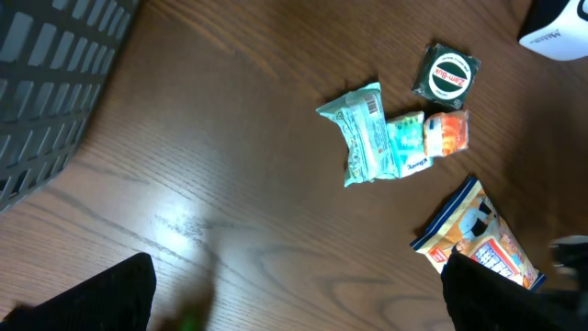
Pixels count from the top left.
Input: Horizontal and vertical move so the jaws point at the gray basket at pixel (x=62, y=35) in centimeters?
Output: 15.8 centimeters left / 6.4 centimeters up
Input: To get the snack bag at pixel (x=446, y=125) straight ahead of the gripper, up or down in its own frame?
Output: Down
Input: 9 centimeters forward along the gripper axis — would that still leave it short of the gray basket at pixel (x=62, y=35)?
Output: Yes
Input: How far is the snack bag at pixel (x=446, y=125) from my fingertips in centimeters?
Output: Roughly 32.4 centimeters
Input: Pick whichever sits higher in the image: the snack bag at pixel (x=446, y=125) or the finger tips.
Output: The snack bag at pixel (x=446, y=125)
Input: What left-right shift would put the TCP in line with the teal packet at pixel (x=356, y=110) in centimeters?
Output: 7.0 centimeters right
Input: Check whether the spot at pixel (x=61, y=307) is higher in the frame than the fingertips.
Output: No
